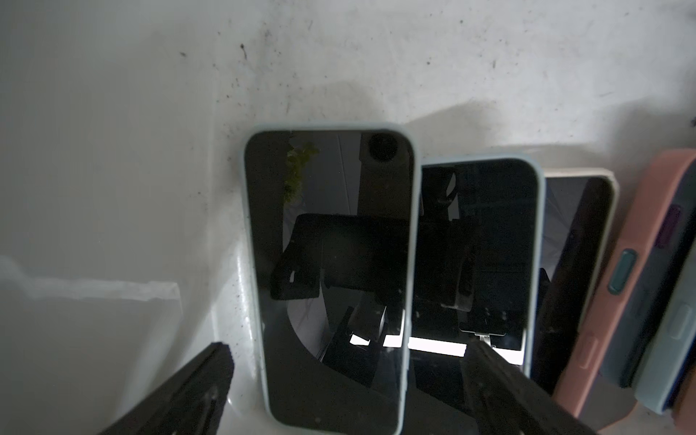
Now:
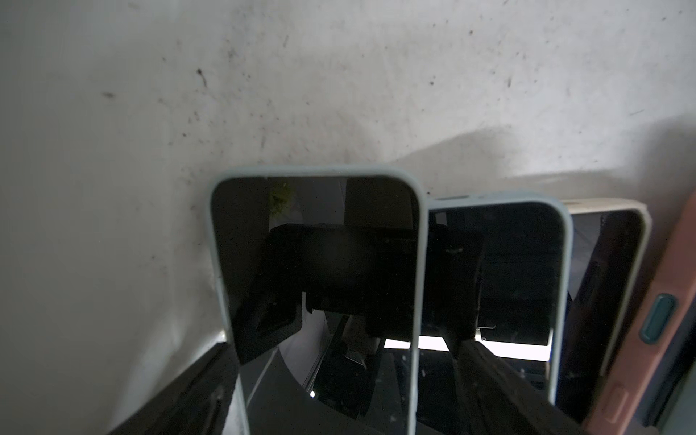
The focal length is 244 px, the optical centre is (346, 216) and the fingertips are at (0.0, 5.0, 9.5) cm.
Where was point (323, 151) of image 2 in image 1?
[337, 117]
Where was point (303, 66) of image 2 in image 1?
[323, 46]
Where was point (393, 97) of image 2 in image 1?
[396, 74]
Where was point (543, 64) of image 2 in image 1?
[523, 50]
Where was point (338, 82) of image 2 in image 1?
[351, 60]
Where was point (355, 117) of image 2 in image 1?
[364, 90]
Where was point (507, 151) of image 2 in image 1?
[493, 124]
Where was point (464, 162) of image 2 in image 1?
[455, 131]
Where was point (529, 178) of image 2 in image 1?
[512, 148]
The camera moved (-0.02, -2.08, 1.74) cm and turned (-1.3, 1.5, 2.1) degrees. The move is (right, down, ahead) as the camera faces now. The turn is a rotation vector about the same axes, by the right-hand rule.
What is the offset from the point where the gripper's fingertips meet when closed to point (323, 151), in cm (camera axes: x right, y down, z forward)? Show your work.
Same point in image 1: (337, 117)
Lens distortion: small, but non-square pixels can throw off triangulation
Depth by eye ≈ 8.8 cm
Right of the camera ≈ -0.8 cm
Down from the camera ≈ -2.2 cm
From the fingertips = (right, down, depth) − fingertips = (-0.8, -2.2, 8.8) − (0.0, 5.0, 9.5) = (-0.8, -7.2, -0.7) cm
Between the fingers? no
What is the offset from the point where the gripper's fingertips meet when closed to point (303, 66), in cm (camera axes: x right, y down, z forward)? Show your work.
Same point in image 1: (323, 46)
Lens distortion: small, but non-square pixels can throw off triangulation
Depth by eye ≈ 8.1 cm
Right of the camera ≈ -1.4 cm
Down from the camera ≈ -4.6 cm
From the fingertips = (right, down, depth) − fingertips = (-1.4, -4.6, 8.1) − (0.0, 5.0, 9.5) = (-1.4, -9.6, -1.4) cm
Between the fingers? no
